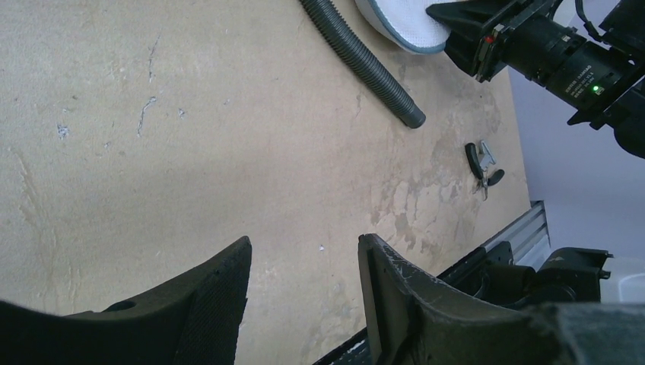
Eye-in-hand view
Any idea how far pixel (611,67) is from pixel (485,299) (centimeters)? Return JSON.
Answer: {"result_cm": 30.8}
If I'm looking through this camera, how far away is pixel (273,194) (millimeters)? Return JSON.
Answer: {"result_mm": 279}
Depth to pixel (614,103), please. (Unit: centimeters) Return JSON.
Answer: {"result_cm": 29.9}
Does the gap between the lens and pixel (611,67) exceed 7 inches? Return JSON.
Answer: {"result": true}
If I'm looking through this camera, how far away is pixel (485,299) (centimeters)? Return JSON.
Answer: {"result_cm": 44.7}
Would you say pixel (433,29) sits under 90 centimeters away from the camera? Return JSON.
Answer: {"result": true}
